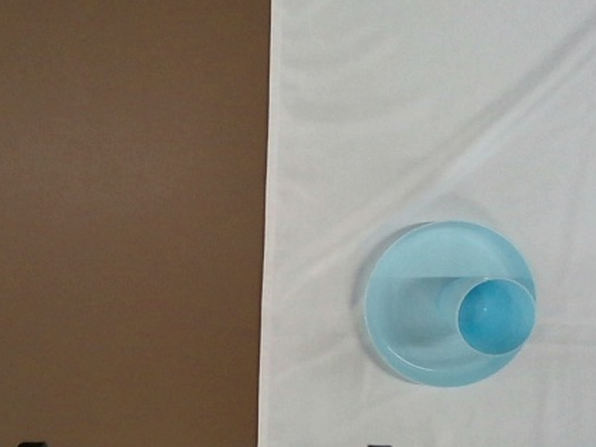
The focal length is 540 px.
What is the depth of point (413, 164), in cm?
58.3
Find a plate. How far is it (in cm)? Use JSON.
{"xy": [413, 329], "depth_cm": 60.0}
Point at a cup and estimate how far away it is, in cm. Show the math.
Position in the image: (498, 314)
Opposite edges: (442, 316), (534, 316)
Span in pixels = 534 − 442 = 92 px
Physical span ≈ 9.7 cm
Distance from the camera = focal length × physical span / span in pixels = 540 × 9.7 / 92 = 56.9 cm
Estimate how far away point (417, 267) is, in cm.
59.2
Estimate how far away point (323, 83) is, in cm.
57.7
